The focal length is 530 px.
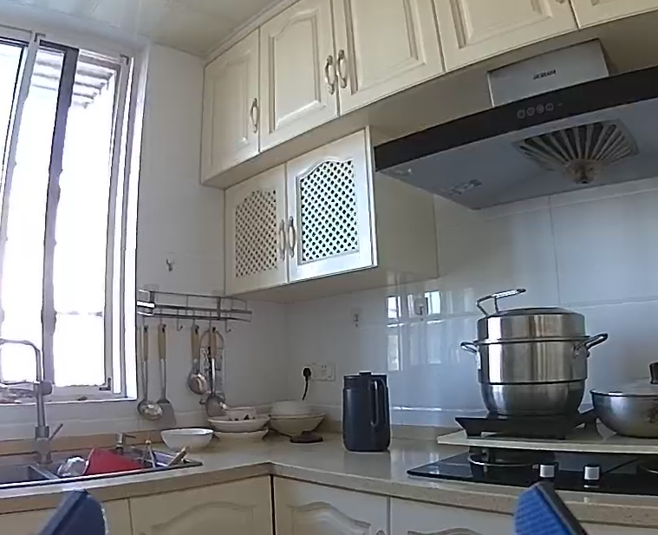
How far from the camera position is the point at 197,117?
2.112 metres

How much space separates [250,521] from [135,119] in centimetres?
151.5

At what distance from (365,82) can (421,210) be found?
47.8 cm

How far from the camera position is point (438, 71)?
1.319 m

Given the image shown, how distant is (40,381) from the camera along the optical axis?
4.454 feet

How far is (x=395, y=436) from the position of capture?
1745mm

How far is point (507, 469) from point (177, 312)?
4.217 feet

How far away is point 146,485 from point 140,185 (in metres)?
1.157

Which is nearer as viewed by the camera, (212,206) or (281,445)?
(281,445)

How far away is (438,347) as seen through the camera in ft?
5.781

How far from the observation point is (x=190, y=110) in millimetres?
2091

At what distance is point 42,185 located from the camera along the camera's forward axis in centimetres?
170.5

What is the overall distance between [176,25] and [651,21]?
1687 millimetres

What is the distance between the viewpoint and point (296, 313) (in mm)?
2234

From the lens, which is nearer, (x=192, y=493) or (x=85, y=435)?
(x=192, y=493)

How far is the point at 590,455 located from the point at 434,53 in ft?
3.457

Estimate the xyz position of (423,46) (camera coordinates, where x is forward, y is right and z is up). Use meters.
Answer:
(1.362, 0.259, 0.611)

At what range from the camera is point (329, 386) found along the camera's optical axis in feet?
6.860

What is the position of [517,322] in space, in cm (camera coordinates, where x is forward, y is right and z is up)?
(117.2, 43.4, -11.9)

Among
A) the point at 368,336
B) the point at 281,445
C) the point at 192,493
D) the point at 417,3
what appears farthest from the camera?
the point at 368,336

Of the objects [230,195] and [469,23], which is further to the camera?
[230,195]

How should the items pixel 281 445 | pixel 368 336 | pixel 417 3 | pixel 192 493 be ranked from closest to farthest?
1. pixel 192 493
2. pixel 417 3
3. pixel 281 445
4. pixel 368 336

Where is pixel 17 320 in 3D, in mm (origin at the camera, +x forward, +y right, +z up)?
(1563, -1039, -148)
